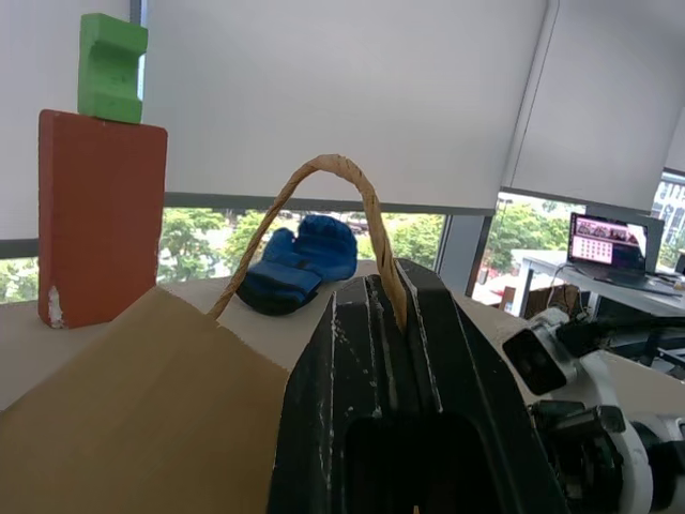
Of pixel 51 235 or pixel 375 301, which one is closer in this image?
pixel 375 301

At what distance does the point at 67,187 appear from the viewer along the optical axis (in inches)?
16.40

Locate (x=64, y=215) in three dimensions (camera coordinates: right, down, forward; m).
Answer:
(-0.278, -0.040, 0.422)

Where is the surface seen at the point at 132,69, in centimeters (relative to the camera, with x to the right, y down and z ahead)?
(-22.1, -19.7, 44.3)

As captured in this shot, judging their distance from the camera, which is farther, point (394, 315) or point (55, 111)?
point (55, 111)

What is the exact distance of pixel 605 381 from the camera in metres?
0.265

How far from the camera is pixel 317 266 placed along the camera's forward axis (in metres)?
0.696

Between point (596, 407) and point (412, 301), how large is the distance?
229mm

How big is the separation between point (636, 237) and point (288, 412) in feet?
6.100

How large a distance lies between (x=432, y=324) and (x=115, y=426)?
76mm

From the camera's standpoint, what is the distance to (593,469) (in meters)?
0.241

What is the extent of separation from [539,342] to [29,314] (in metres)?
0.521

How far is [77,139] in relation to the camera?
1.350ft

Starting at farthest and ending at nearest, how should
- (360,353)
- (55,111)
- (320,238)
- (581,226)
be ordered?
1. (581,226)
2. (320,238)
3. (55,111)
4. (360,353)

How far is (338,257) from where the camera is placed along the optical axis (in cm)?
75.7

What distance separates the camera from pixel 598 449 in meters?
0.240

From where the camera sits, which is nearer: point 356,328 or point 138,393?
point 356,328

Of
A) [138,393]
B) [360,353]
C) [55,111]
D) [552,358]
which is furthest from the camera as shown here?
[55,111]

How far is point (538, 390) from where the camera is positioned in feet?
0.922

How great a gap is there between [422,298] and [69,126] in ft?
1.478

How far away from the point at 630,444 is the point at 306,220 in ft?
1.929

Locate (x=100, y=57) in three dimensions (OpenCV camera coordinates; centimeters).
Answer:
(-24.0, -19.7, 41.8)

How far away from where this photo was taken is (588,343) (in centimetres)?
26.8
